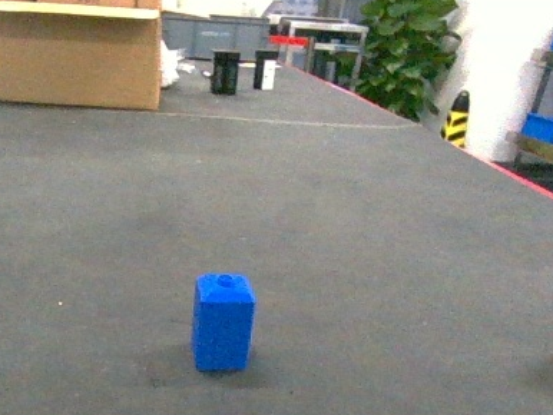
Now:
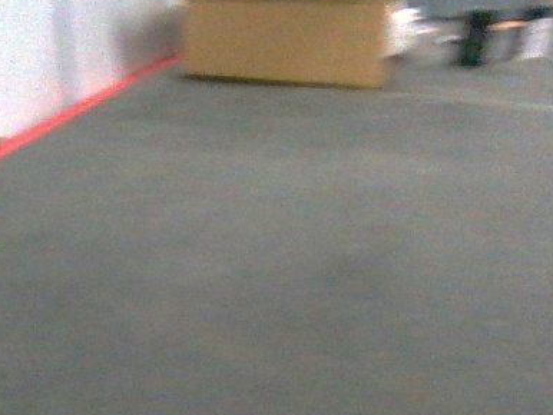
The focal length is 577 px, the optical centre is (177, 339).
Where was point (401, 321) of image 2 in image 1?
[186, 243]
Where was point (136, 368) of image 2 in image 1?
[17, 281]
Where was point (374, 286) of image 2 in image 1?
[167, 228]
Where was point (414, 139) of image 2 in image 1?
[186, 143]
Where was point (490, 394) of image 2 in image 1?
[240, 271]
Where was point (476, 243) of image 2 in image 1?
[231, 202]
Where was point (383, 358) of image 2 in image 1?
[177, 261]
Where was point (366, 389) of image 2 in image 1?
[168, 276]
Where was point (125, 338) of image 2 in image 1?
[2, 267]
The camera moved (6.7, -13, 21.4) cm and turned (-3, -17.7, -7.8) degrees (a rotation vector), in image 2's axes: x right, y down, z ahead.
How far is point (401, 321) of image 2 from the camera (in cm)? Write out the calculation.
In image 1: (186, 243)
Lens distortion: small
Without the rotation = (186, 243) rotated by (3, 17.7, 7.8) degrees = (388, 220)
Disparity in y = 220 − 321 = -101 px
Pixels from centre = 220 − 339 = -119 px
Depth = (focal length × move down − pixels from centre × move ahead) ÷ disparity = (577 × (-13) − (-119) × 21.4) ÷ (-101) = (-7501 − (-2546.6)) ÷ (-101) = -4954.4 ÷ (-101) = 49.1 cm
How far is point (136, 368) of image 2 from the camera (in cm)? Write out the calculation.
In image 1: (17, 281)
Lens distortion: small
Without the rotation = (17, 281) rotated by (3, 17.7, 7.8) degrees = (209, 244)
Disparity in y = 244 − 368 = -124 px
Pixels from centre = 244 − 339 = -95 px
Depth = (focal length × move down − pixels from centre × move ahead) ÷ disparity = (577 × (-13) − (-95) × 21.4) ÷ (-124) = (-7501 − (-2033)) ÷ (-124) = -5468 ÷ (-124) = 44.1 cm
